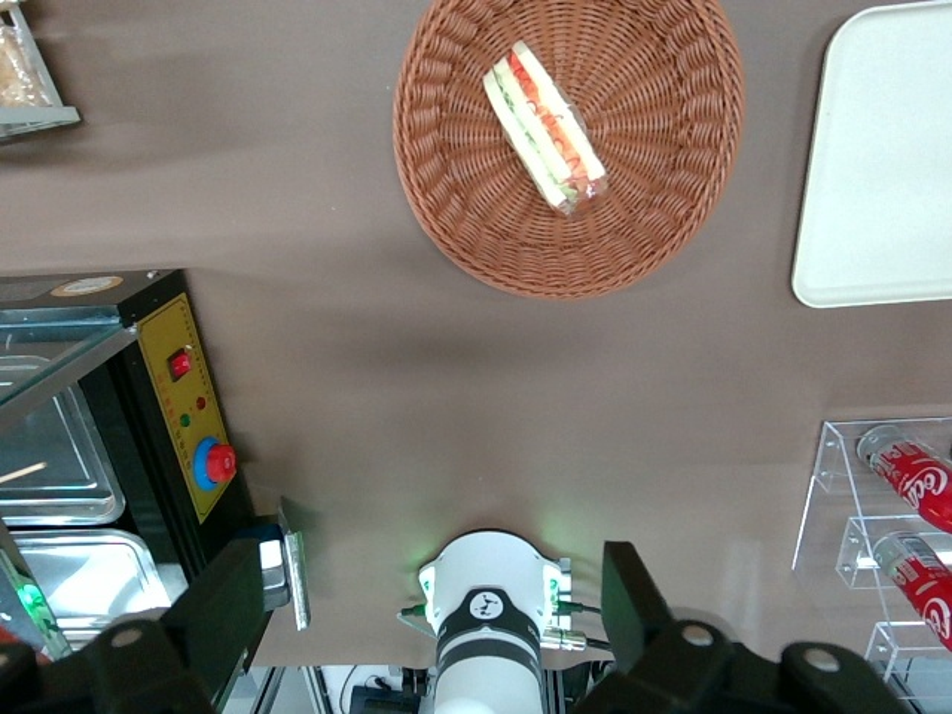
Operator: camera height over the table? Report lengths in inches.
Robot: Around 22.9 inches.
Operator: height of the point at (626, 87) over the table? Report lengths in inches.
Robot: Around 0.6 inches.
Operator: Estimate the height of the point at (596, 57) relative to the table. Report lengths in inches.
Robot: Around 0.6 inches.
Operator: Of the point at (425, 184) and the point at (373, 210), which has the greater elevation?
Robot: The point at (425, 184).
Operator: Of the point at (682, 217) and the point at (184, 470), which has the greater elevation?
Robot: The point at (184, 470).
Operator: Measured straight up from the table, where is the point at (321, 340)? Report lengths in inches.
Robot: Around 0.0 inches.
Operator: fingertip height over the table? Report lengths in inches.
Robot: Around 18.0 inches.
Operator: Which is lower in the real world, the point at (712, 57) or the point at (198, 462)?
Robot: The point at (712, 57).
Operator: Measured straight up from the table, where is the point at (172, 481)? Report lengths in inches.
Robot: Around 5.0 inches.
